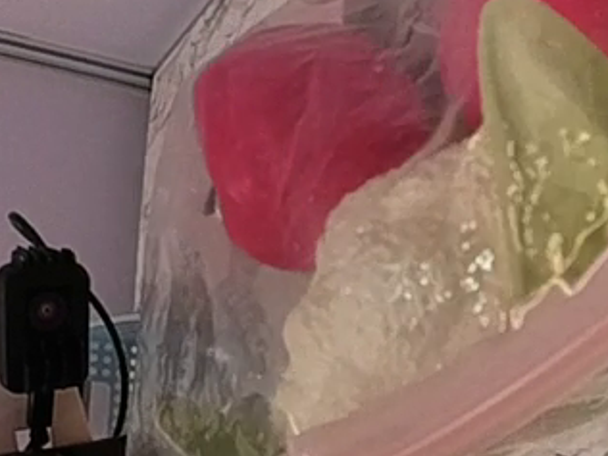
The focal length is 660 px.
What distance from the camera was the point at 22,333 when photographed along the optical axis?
0.227m

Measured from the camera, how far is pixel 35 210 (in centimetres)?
88.1

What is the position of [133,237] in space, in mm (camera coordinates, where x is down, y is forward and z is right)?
(15, 951, -249)

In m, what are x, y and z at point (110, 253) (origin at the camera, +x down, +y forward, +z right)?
(0.037, 0.925, -0.277)

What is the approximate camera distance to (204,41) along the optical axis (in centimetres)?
77.5

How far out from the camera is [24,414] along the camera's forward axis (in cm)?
24.3

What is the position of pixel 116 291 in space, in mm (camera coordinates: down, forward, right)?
(91, 914, -265)

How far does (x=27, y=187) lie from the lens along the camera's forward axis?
34.81 inches

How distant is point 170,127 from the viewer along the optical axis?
0.809m

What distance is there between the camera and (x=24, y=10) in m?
0.840

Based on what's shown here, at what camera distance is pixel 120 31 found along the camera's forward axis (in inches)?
35.59

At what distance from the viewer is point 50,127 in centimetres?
92.7
